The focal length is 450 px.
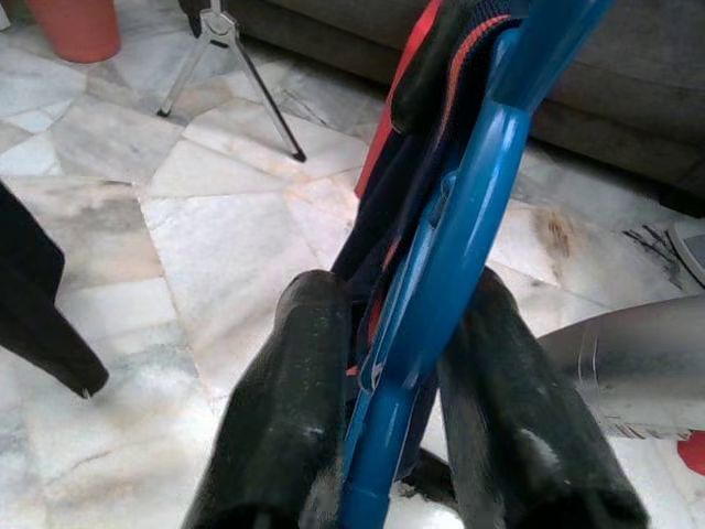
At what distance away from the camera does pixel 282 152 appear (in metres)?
1.24

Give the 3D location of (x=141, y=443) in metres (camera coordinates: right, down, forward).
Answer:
(-0.377, 0.316, 0.782)

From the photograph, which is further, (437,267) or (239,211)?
(239,211)

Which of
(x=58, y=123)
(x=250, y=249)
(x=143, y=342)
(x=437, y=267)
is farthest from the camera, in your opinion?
(x=58, y=123)

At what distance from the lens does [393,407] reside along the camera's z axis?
7.8cm

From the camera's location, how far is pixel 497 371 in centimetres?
6.1

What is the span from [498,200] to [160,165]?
4.086 feet

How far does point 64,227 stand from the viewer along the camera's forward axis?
1.02 meters

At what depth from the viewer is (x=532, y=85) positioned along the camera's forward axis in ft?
0.21

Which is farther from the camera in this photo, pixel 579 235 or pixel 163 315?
pixel 579 235

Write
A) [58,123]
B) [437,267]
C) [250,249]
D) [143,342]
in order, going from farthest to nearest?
1. [58,123]
2. [250,249]
3. [143,342]
4. [437,267]

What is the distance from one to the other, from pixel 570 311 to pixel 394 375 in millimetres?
1057

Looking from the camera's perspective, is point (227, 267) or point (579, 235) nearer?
point (227, 267)

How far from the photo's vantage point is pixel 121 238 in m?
1.02

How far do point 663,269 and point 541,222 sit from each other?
12.80 inches

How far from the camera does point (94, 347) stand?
87.1cm

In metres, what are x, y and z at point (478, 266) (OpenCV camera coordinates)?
(0.018, 0.000, 0.067)

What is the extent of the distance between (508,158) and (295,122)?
4.345 ft

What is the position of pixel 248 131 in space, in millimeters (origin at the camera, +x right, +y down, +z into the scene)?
(-306, -375, 1271)

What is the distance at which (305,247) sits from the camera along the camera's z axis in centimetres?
105.8

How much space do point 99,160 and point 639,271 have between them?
1.41 m

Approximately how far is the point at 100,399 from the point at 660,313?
87.7 centimetres

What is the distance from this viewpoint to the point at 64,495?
72.9 cm
